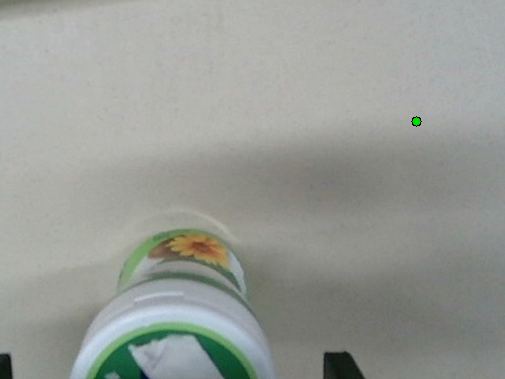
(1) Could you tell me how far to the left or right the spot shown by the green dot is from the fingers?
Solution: right: 3.7 inches
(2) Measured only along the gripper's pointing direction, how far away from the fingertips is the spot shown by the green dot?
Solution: roughly 2.5 inches
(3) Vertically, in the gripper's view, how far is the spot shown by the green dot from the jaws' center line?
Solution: up: 2.6 inches
